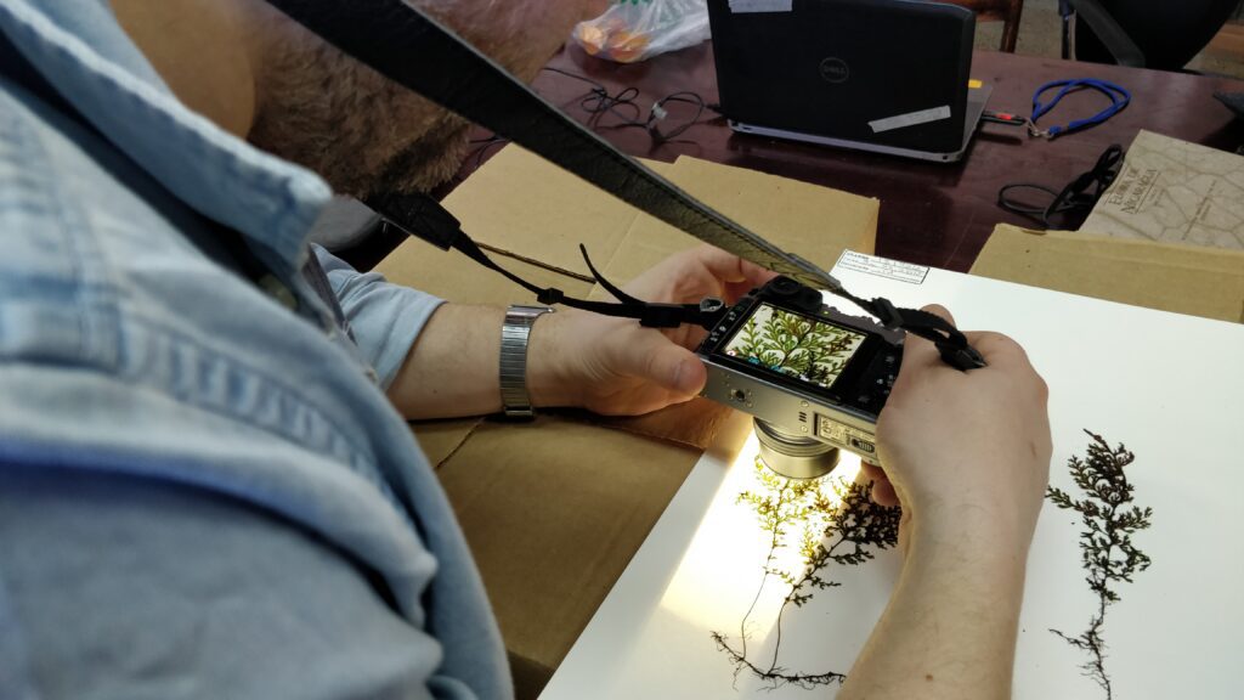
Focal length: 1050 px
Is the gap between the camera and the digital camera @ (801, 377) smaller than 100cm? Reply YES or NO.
YES
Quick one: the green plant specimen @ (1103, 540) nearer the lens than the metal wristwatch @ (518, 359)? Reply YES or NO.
YES
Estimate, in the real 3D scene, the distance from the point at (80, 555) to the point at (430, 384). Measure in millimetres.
404mm
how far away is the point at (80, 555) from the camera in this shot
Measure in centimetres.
30.2cm
